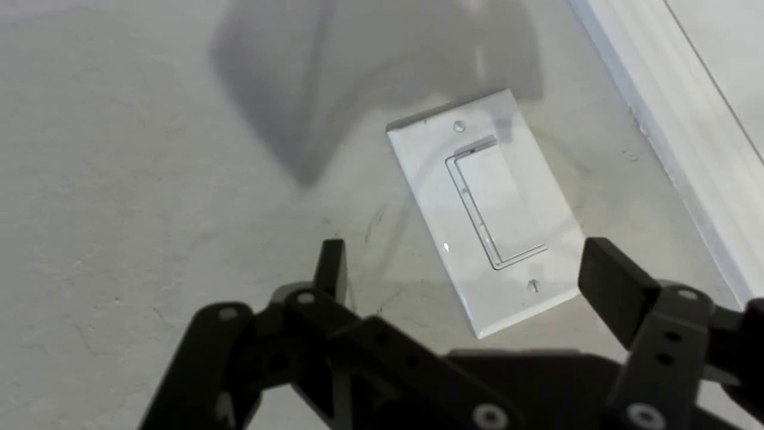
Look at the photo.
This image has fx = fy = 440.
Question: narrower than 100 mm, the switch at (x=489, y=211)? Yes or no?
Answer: yes

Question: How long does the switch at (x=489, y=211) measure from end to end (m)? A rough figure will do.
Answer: 0.12 m

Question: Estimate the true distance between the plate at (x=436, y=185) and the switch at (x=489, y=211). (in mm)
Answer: 32 mm

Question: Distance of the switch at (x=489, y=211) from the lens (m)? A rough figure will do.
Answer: 0.23 m

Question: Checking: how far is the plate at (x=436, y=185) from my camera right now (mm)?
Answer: 234 mm

